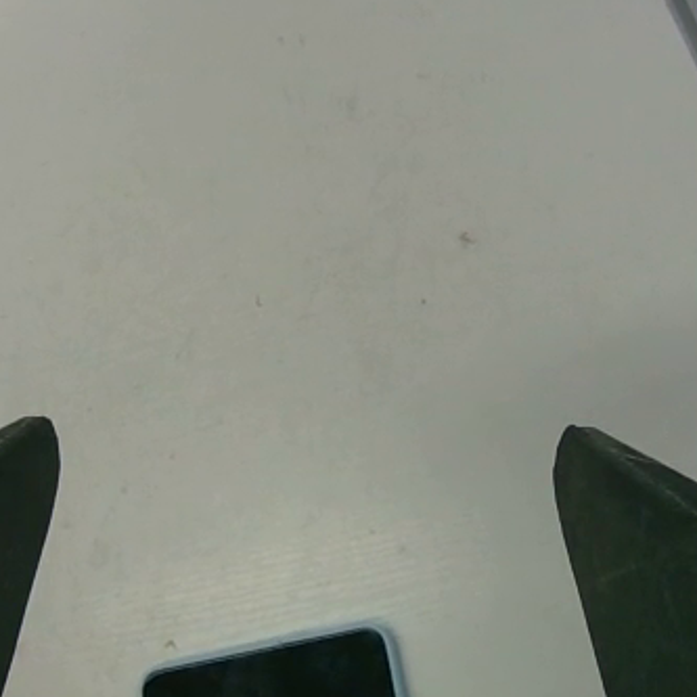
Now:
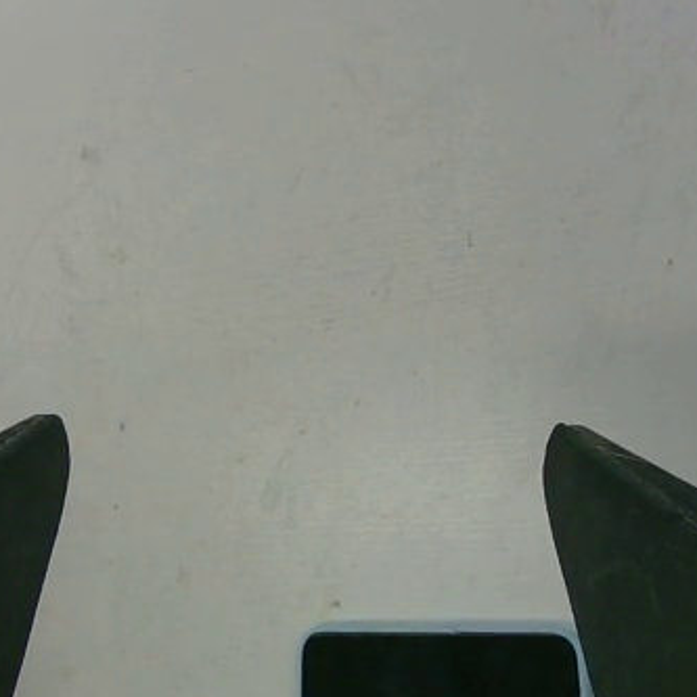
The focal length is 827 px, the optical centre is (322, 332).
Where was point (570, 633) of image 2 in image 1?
[382, 625]
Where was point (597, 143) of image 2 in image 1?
[355, 210]
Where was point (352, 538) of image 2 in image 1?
[179, 580]
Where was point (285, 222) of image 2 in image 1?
[91, 302]
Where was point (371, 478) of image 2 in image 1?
[191, 521]
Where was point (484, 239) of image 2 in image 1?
[270, 299]
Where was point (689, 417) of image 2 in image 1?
[453, 426]
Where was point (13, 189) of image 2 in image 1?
out of view
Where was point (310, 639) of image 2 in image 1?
[149, 680]
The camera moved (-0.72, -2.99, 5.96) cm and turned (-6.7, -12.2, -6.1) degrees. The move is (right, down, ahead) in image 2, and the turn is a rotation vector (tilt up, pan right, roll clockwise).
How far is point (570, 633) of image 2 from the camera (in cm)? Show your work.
Same point in image 1: (382, 625)
Lens distortion: small
With the camera's turn undone = (382, 625) rotated by (6.7, 12.2, 6.1) degrees = (532, 542)
Disparity in y = 542 − 633 = -91 px
Pixels from centre = 542 − 332 = 210 px
Depth = (focal length × move down − pixels from centre × move ahead) ÷ disparity = (827 × (-2.99) − 210 × 5.96) ÷ (-91) = (-2472.73 − 1251.6) ÷ (-91) = -3724.33 ÷ (-91) = 40.9 cm
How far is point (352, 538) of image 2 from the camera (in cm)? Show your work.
Same point in image 1: (179, 580)
Lens distortion: small
With the camera's turn undone = (179, 580) rotated by (6.7, 12.2, 6.1) degrees = (338, 468)
Disparity in y = 468 − 538 = -70 px
Pixels from centre = 468 − 332 = 136 px
Depth = (focal length × move down − pixels from centre × move ahead) ÷ disparity = (827 × (-2.99) − 136 × 5.96) ÷ (-70) = (-2472.73 − 810.56) ÷ (-70) = -3283.29 ÷ (-70) = 46.9 cm
